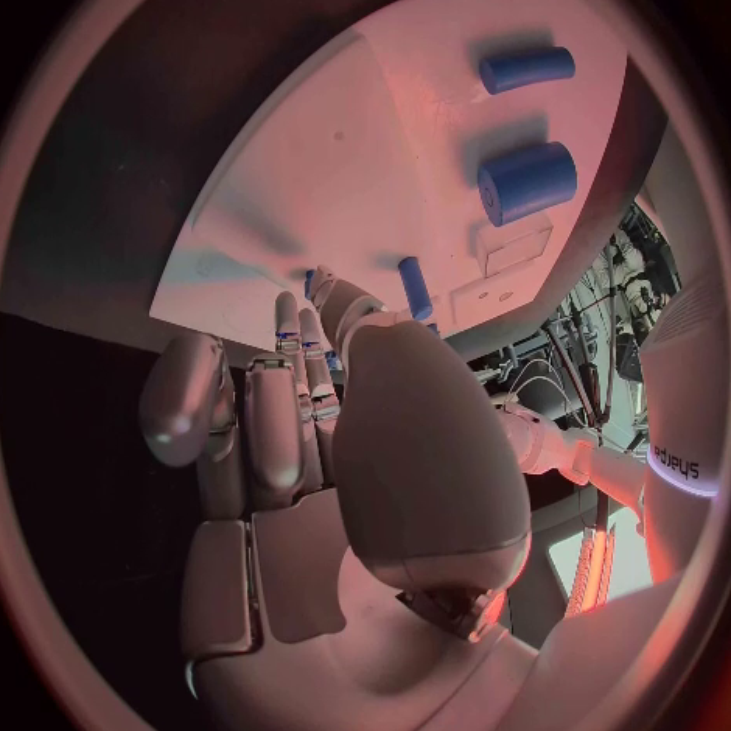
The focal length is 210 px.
How far does the surface at (x=226, y=185) sit from the surface at (x=283, y=227)? Report lengths in inches. Answer in JSON.
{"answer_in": 1.6}
Guess how far the surface at (x=335, y=179) is from the lens. Report lengths in inches. Answer in JSON.
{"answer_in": 3.7}
Tell me the distance from the camera to the surface at (x=302, y=178). Report lengths in inches. Answer in JSON.
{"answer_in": 3.4}
What's the camera depth reading for the surface at (x=244, y=188)? Report lengths in inches. Answer in JSON.
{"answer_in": 3.2}
How far away does the surface at (x=283, y=227) sit from the point where this was shot? Report lengths in inches. Answer in JSON.
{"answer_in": 4.4}
Would the surface at (x=226, y=185) be farther from the viewpoint than the surface at (x=520, y=249)? Answer in JSON.
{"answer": false}
What is the depth value of the surface at (x=206, y=286)? Report lengths in inches. Answer in JSON.
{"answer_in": 5.4}
Taking depth into account, what's the distance between the surface at (x=206, y=286) and the surface at (x=520, y=249)? Report lengths in inches. Answer in JSON.
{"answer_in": 10.8}
